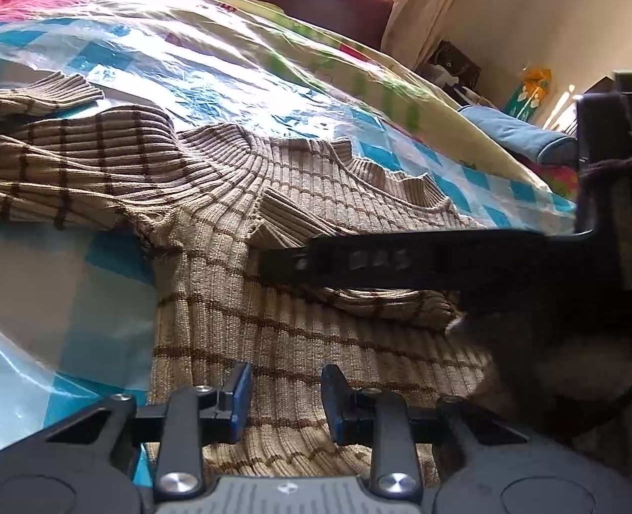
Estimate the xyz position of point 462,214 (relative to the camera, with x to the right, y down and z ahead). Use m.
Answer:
(0.173, -0.052, 0.414)

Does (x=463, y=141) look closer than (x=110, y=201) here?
No

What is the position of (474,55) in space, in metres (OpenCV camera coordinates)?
(0.926, -1.172, 1.787)

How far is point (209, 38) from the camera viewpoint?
464 mm

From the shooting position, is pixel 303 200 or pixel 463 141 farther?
pixel 463 141

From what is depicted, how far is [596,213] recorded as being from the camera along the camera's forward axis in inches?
3.90

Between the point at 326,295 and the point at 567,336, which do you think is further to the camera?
the point at 326,295

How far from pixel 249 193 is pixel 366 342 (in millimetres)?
123

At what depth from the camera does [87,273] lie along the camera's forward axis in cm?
15.1

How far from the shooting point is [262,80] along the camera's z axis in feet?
1.430

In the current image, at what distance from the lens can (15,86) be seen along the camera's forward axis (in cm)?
21.6

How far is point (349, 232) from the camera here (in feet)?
0.892

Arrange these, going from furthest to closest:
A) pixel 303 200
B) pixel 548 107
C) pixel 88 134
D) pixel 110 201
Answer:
1. pixel 548 107
2. pixel 303 200
3. pixel 88 134
4. pixel 110 201

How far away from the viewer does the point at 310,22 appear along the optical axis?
170.2 centimetres

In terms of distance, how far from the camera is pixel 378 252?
13.9 cm

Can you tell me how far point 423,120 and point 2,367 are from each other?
0.656m

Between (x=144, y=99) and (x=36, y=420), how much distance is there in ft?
0.901

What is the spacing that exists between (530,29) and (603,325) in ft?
7.216

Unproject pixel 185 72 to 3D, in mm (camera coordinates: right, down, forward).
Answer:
(-138, -206, 357)

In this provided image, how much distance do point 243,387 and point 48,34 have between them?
414mm

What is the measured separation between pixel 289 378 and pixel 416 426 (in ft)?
0.316

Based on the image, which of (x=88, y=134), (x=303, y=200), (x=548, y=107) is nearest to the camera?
(x=88, y=134)

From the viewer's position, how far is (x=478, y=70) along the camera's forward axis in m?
1.780
